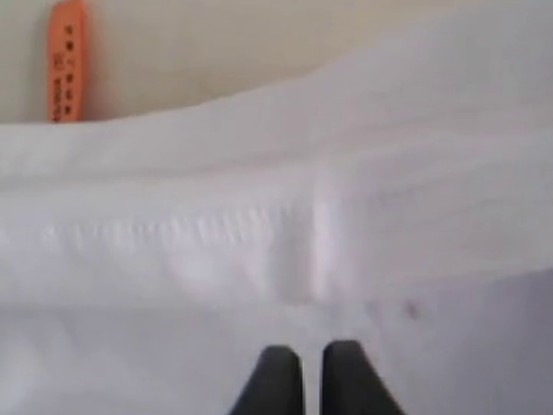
Estimate the distance between the camera and the spot at pixel (216, 78). Answer in inches. Reply in plain English.
Answer: The distance from the camera to the spot at pixel (216, 78) comes out to 7.5 inches.
how far away is the spot at pixel (376, 84) from the camera in this shot
Answer in inches. Reply in plain English.
Answer: The distance between the lens and the spot at pixel (376, 84) is 6.6 inches.
Depth estimate for the spot at pixel (142, 16), please. Answer in inches. Reply in plain English.
Answer: The depth of the spot at pixel (142, 16) is 8.0 inches.
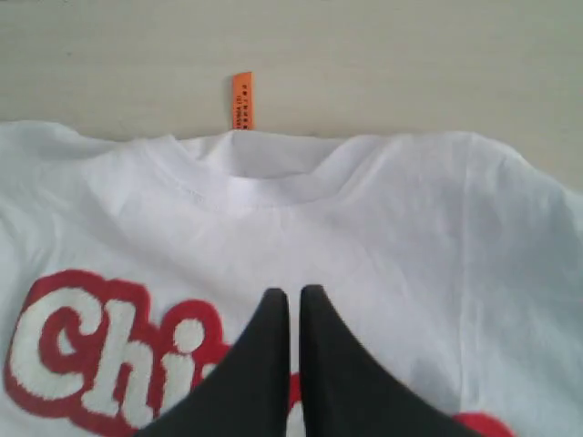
Estimate the distance between the camera and the spot at pixel (236, 315). Answer in inches. Reply in plain English.
Answer: The distance from the camera to the spot at pixel (236, 315) comes out to 10.4 inches.
how far away is the spot at pixel (336, 76) from the camera in this shot
Answer in inches. Reply in plain English.
Answer: The distance between the lens and the spot at pixel (336, 76) is 11.4 inches.
Depth estimate for the spot at pixel (21, 76), please. Answer in inches. Reply in plain English.
Answer: The depth of the spot at pixel (21, 76) is 14.4 inches.
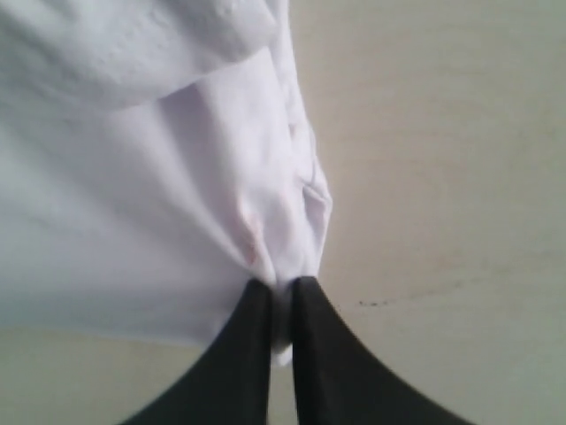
Estimate the distance between the camera and the spot at pixel (26, 217). Answer in inches. Reply in plain English.
Answer: The distance from the camera to the spot at pixel (26, 217) comes out to 5.3 inches.
how far away is the spot at pixel (261, 127) from the camera in this shot
Answer in inches. Reply in plain English.
Answer: The distance between the lens and the spot at pixel (261, 127) is 5.2 inches.
Depth estimate for the spot at pixel (462, 100), please. Answer in inches. Reply in plain English.
Answer: The depth of the spot at pixel (462, 100) is 5.3 inches.
